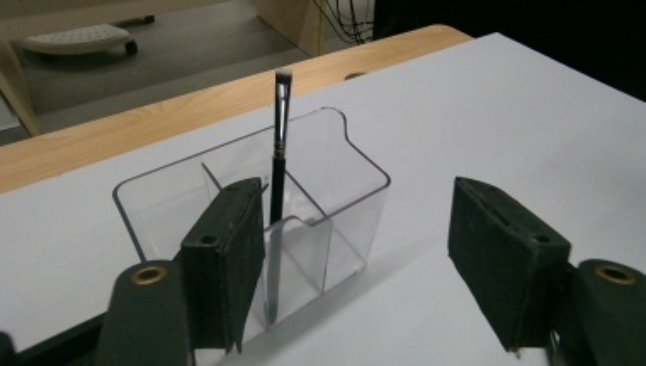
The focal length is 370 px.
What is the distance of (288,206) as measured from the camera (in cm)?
21.7

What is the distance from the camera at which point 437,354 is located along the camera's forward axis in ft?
0.73

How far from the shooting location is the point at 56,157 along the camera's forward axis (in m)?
0.35

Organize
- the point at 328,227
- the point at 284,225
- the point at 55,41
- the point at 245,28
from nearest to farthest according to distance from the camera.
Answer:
the point at 284,225, the point at 328,227, the point at 55,41, the point at 245,28

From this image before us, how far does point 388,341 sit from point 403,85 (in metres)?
0.30

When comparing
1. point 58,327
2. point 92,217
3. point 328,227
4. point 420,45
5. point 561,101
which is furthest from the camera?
point 420,45

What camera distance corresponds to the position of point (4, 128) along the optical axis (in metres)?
1.15

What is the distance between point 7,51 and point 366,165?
1.73 m

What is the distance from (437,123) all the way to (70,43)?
5.395ft

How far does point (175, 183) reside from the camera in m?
0.18

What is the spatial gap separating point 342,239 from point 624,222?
26.3 cm

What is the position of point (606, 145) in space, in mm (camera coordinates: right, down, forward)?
(294, -39, 383)

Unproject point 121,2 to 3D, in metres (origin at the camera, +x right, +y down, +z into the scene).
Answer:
(-0.644, -0.576, 1.166)

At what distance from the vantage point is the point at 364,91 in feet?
1.40

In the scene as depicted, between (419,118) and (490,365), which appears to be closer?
(490,365)

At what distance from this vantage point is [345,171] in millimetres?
233

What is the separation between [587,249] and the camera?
0.29 meters

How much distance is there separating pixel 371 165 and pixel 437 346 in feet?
0.39

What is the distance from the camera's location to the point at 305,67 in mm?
497

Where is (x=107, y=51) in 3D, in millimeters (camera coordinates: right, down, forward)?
(-982, -598, 1668)

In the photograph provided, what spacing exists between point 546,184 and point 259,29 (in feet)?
6.12

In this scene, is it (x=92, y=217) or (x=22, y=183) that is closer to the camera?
(x=92, y=217)

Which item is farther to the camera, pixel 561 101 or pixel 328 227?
pixel 561 101
